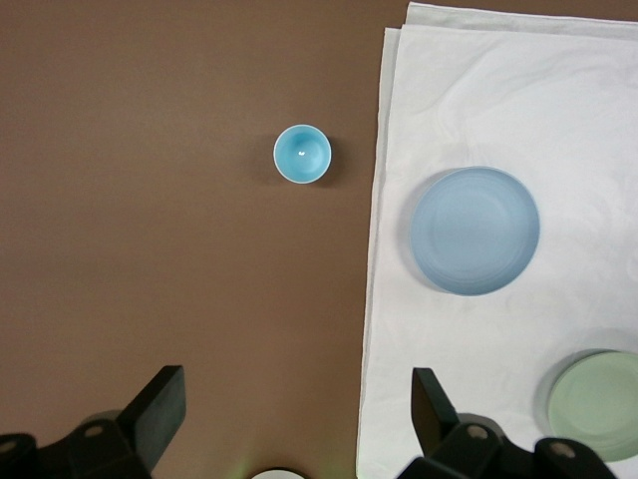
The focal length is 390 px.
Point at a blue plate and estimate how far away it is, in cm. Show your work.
Location: (475, 230)
Edge pixels: (411, 231), (538, 231)
Size in the image = 538 - 411 = 127 px
Actual size ≈ 19.6 cm
Depth = focal length * actual size / size in the image = 390 * 19.6 / 127 = 60.2 cm
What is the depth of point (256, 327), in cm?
64.1
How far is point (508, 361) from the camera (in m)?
0.64
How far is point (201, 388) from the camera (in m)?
0.66
